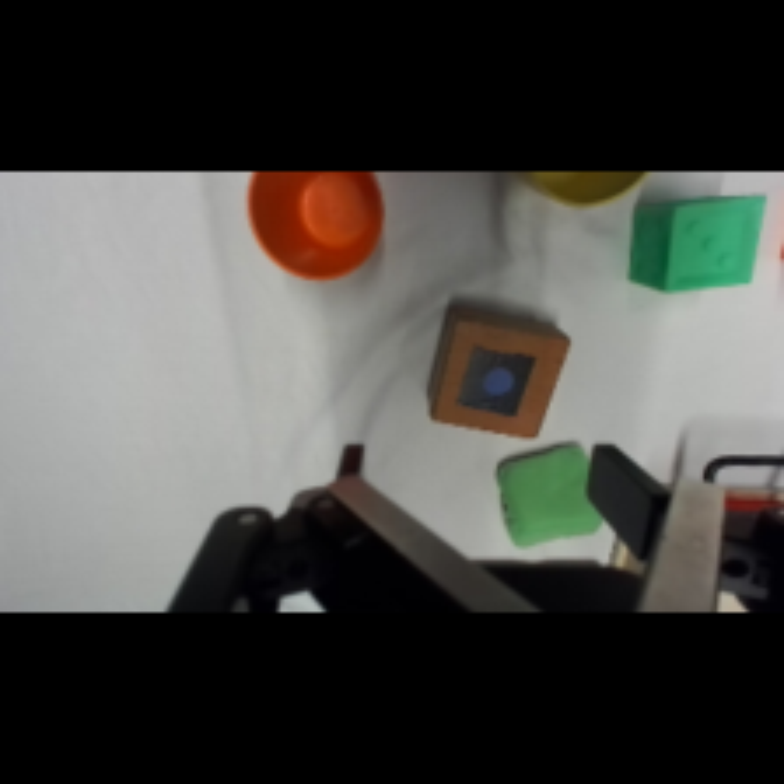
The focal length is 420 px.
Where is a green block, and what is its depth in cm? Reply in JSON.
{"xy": [708, 243], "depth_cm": 28.0}
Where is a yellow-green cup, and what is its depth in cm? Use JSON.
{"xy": [575, 190], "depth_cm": 28.8}
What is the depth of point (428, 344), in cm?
36.1
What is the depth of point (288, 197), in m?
0.308
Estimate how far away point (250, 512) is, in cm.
10.3
